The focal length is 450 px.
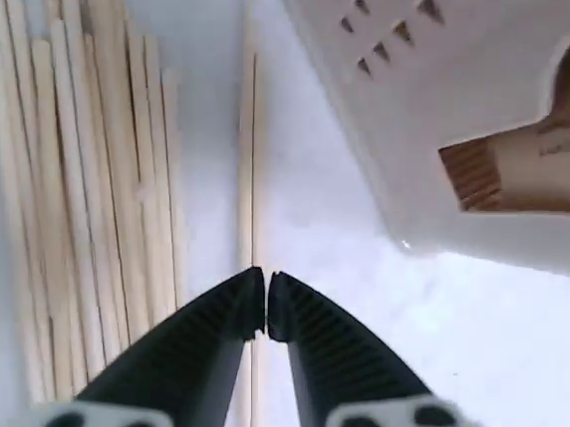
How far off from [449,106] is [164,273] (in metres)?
0.119

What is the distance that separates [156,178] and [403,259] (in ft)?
0.359

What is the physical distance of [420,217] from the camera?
0.177 meters

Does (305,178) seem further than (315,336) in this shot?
Yes

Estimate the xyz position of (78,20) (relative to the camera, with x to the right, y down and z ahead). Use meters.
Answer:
(-0.074, -0.069, 0.162)

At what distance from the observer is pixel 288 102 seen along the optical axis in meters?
0.181

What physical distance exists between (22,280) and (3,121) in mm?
58

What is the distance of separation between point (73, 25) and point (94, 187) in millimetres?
59

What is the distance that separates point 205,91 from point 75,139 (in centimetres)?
5.2

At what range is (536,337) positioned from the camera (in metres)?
0.214

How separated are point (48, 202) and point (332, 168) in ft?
0.361

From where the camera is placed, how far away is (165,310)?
0.178m

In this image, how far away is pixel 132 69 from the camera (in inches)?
6.66

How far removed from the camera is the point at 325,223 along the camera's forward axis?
0.620 feet

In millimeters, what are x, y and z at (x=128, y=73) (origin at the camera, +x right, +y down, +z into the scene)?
(-59, -53, 171)

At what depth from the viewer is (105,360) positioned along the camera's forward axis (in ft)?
0.576

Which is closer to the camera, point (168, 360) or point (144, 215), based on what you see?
point (168, 360)

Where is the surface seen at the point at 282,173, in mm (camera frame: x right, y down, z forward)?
(-1, -16, 184)

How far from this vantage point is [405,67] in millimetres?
129

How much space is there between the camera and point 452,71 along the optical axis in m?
0.112

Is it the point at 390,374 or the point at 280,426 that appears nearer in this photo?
the point at 390,374
